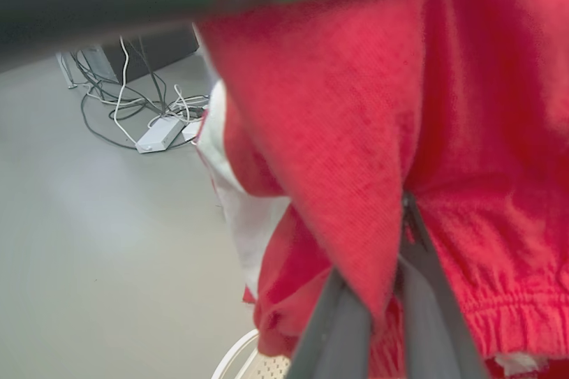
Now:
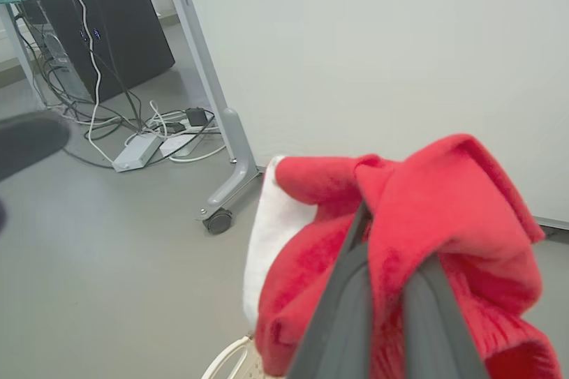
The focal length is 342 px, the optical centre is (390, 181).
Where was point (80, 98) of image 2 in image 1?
[106, 78]
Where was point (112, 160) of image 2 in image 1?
[136, 141]
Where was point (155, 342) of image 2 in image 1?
[170, 323]
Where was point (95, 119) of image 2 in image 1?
[121, 99]
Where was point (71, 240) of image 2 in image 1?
[93, 217]
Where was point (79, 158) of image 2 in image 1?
[103, 137]
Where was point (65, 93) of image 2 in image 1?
[91, 72]
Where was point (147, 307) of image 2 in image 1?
[164, 288]
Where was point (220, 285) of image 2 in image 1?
[236, 271]
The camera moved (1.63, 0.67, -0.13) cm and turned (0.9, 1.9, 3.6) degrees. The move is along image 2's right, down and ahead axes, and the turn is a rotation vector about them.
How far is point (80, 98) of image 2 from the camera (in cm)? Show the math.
In image 1: (106, 78)
Lens distortion: too large to triangulate
Estimated depth ≈ 140.8 cm
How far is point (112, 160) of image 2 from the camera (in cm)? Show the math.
In image 1: (136, 141)
Lens distortion: too large to triangulate
Estimated depth ≈ 110.4 cm
